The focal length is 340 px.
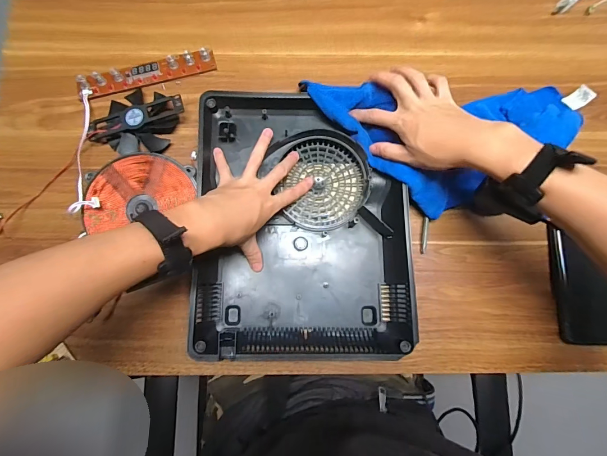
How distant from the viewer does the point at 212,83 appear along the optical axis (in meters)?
0.504

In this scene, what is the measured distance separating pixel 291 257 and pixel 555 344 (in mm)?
372

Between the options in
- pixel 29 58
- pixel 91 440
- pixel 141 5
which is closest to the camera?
pixel 91 440

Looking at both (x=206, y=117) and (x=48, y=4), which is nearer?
(x=206, y=117)

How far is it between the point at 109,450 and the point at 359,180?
48.4 centimetres

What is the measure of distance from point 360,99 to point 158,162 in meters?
0.288

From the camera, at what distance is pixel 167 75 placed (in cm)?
49.5

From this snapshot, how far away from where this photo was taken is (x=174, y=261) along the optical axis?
0.304 metres

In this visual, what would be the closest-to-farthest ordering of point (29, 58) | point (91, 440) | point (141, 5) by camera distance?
1. point (91, 440)
2. point (29, 58)
3. point (141, 5)

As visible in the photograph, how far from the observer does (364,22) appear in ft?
1.767

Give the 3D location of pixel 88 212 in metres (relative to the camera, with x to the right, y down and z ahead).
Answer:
(-0.292, -0.021, 0.446)

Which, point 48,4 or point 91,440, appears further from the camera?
point 48,4

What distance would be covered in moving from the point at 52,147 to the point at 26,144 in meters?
0.032

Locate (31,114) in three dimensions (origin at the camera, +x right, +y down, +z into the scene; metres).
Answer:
(-0.397, -0.166, 0.472)

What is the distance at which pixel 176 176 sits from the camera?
18.29 inches

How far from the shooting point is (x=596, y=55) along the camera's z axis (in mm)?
566

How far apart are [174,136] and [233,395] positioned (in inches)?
17.47

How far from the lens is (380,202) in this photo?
47.5 cm

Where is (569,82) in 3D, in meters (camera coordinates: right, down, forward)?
(0.411, -0.225, 0.553)

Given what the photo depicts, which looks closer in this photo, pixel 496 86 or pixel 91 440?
pixel 91 440

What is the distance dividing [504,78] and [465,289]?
0.328m

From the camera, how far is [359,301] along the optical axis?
0.463m

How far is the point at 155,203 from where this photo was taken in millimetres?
461
